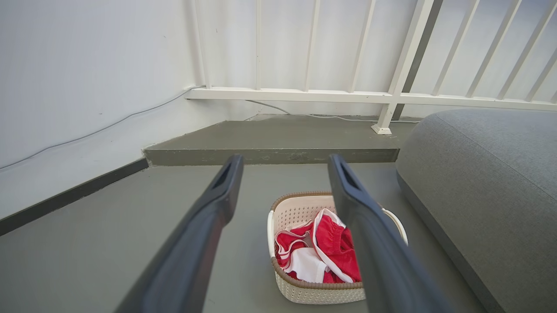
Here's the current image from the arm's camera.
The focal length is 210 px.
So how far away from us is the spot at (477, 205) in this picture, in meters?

0.439 m

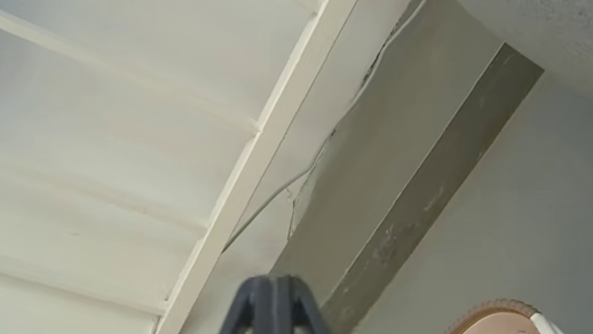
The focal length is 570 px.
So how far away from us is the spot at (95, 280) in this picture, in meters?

0.984 m

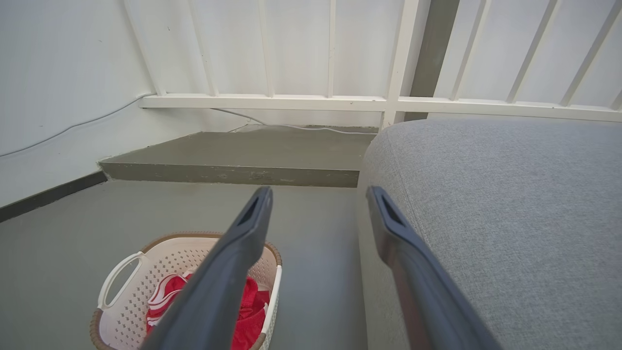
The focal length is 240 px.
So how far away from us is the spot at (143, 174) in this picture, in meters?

0.852 m

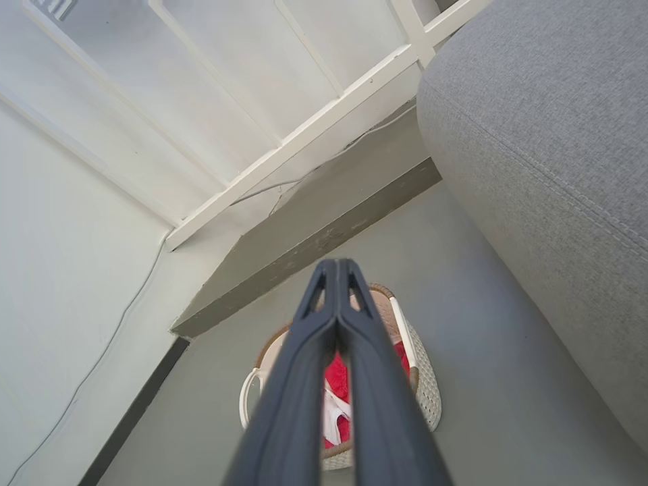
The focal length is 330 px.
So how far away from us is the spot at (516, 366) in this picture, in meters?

0.454 m

